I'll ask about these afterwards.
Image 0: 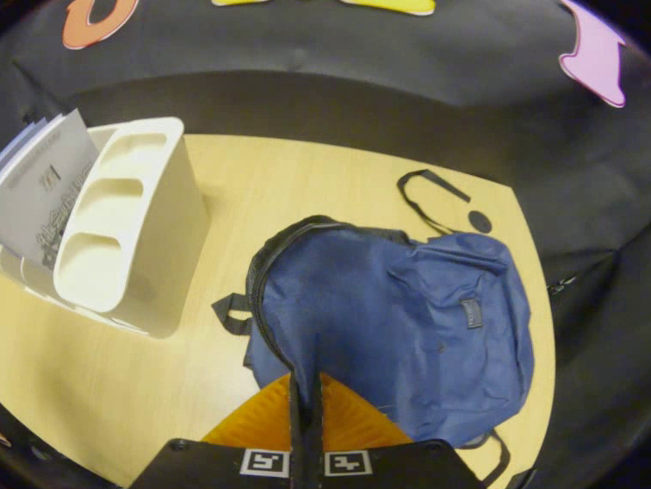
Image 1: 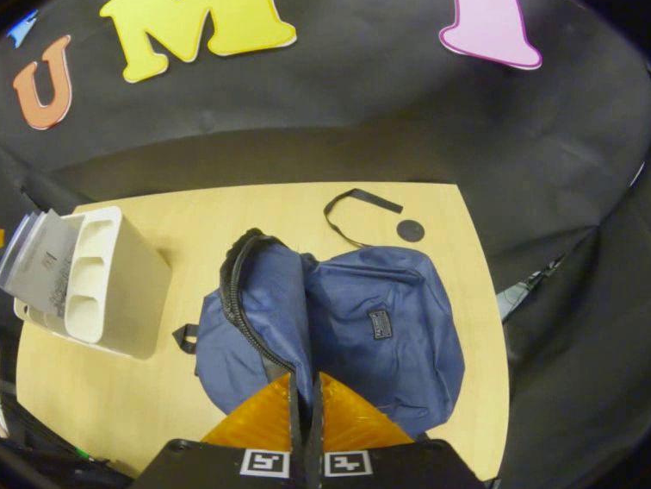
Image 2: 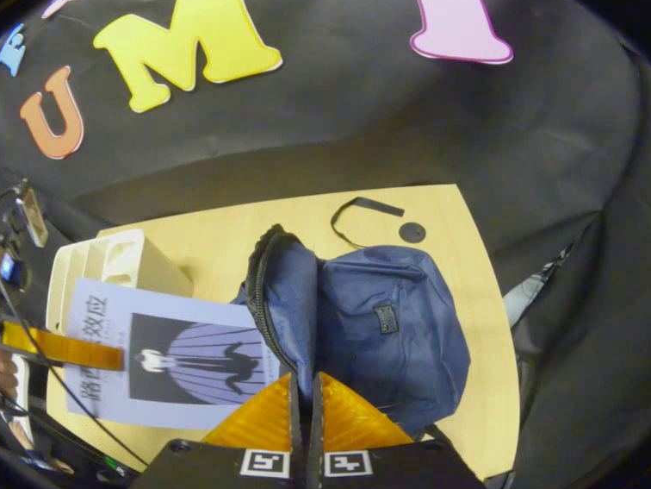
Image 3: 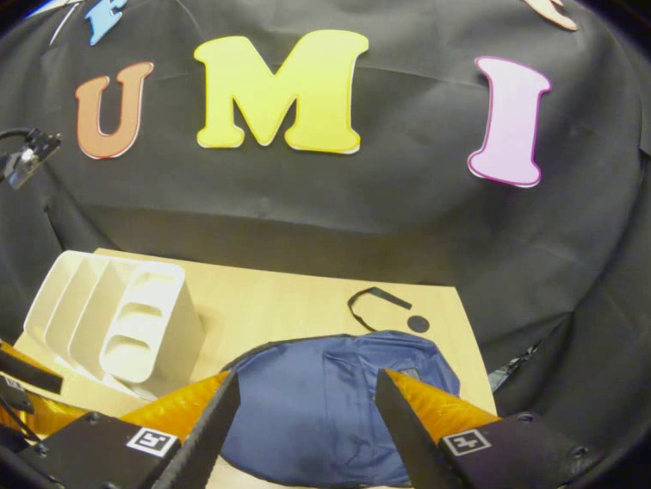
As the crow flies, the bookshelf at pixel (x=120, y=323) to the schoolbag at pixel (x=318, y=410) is 343 millimeters.
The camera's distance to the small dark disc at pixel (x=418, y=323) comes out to 581 millimeters.
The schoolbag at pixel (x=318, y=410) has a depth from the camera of 366 millimeters.
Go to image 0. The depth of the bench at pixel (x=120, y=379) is 245 millimeters.
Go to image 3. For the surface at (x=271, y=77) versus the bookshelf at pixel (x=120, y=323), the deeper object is the surface at (x=271, y=77).
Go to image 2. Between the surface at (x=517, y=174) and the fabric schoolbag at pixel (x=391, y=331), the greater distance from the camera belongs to the surface at (x=517, y=174).
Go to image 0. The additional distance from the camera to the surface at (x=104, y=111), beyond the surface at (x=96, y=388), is 183 millimeters.
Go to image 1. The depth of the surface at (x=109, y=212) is 338 millimeters.
